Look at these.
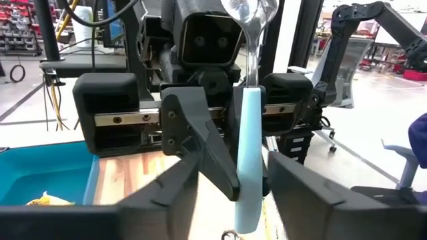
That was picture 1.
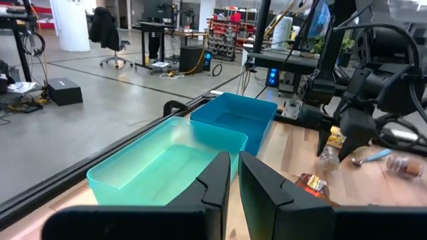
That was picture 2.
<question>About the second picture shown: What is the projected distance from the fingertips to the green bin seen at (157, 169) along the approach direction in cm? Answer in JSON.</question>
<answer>{"value_cm": 27.6}</answer>
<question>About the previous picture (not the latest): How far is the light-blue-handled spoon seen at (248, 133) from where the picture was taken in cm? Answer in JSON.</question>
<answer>{"value_cm": 10.9}</answer>
